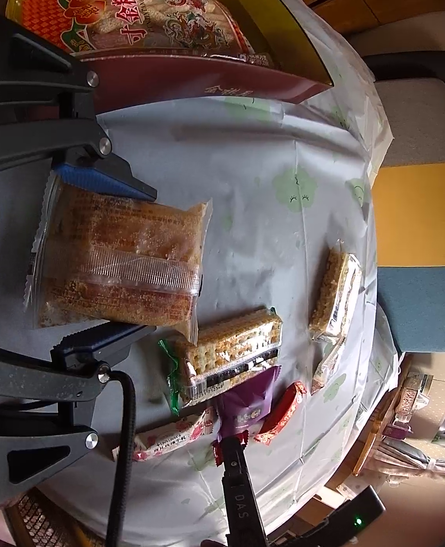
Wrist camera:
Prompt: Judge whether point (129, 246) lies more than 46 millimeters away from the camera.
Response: Yes.

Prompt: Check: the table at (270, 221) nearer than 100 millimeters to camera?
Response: No.

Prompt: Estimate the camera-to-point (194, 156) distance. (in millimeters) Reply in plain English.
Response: The range from the camera to point (194, 156) is 144 millimeters.

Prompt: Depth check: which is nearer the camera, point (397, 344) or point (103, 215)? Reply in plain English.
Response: Of the two, point (397, 344) and point (103, 215), the one nearest the camera is point (103, 215).

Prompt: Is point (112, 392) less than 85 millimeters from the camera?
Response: No.

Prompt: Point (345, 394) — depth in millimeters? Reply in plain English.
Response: The distance from the camera to point (345, 394) is 369 millimeters.

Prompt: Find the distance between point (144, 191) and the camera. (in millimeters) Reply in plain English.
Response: Point (144, 191) is at a depth of 98 millimeters.

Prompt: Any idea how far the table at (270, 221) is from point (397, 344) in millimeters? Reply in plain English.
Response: Taking depth into account, the table at (270, 221) and point (397, 344) are 980 millimeters apart.

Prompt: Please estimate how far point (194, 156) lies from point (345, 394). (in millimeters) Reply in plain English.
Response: As the crow flies, point (194, 156) to point (345, 394) is 457 millimeters.

